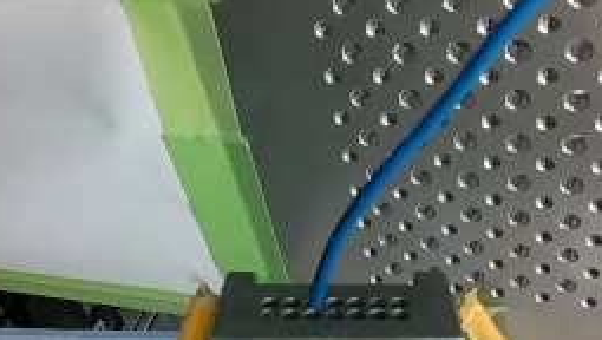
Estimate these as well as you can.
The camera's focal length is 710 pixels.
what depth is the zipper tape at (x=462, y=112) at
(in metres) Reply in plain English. No zipper tape in view, so I can't say.
Estimate how far from the lens the green tape at (x=208, y=157) is. (in metres) Reply in plain English. Close to 0.337 meters.
